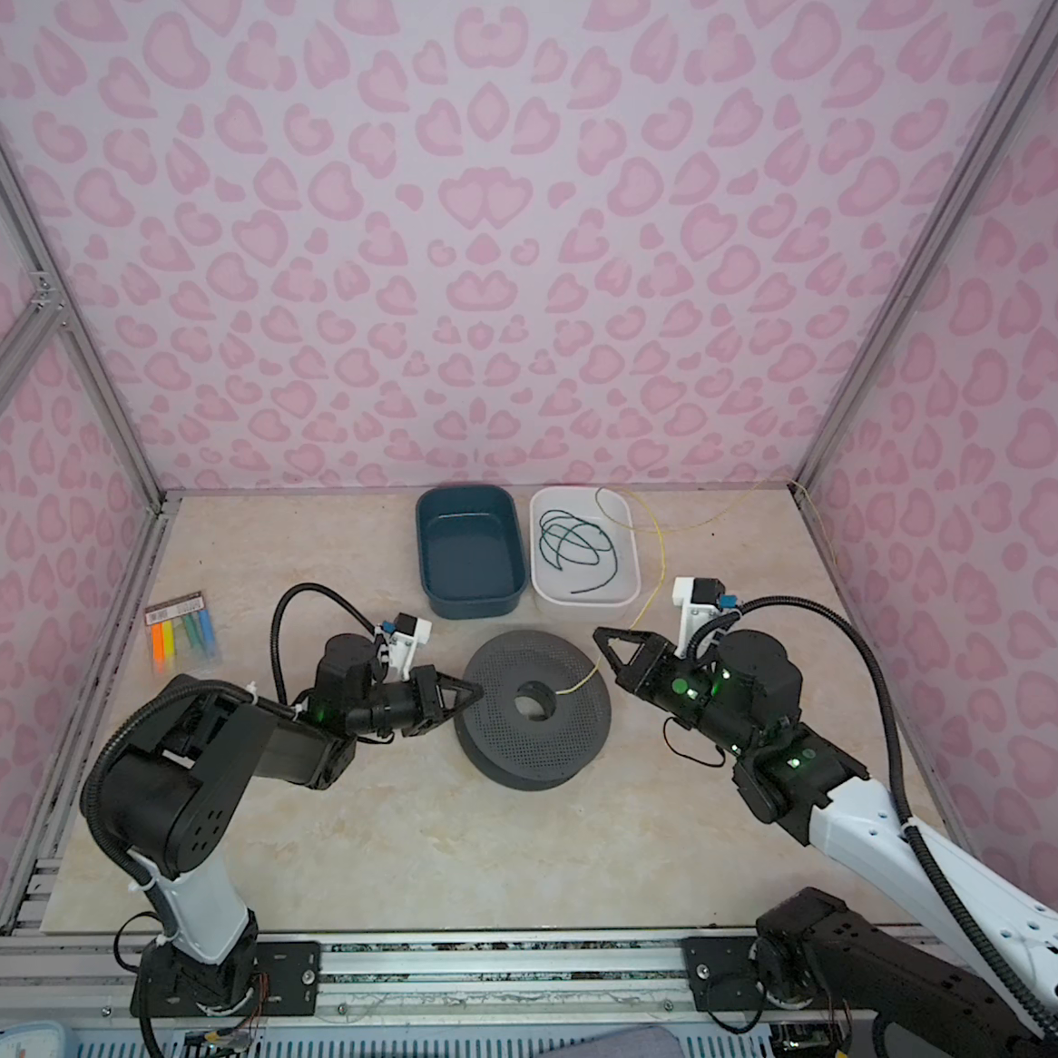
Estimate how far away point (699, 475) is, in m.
1.249
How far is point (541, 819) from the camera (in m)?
0.863
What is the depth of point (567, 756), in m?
0.849
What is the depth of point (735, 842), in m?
0.845
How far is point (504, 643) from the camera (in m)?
0.915
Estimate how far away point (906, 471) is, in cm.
101.2
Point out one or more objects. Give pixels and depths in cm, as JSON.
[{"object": "dark teal plastic tray", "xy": [469, 534], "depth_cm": 117.4}, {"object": "dark green cable", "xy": [539, 525], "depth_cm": 113.3}]
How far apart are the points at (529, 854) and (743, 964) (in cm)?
25.7
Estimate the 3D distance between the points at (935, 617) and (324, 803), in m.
0.887
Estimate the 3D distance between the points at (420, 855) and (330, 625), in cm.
37.0
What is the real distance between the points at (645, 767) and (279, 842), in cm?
48.5
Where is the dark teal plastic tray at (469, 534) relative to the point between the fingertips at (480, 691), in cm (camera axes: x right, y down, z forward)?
-0.3, -20.9, 29.6
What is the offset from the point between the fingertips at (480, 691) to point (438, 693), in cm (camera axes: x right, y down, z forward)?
-5.4, -0.5, -3.4
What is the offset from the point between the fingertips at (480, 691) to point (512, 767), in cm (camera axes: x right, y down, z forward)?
3.7, 8.5, -3.7
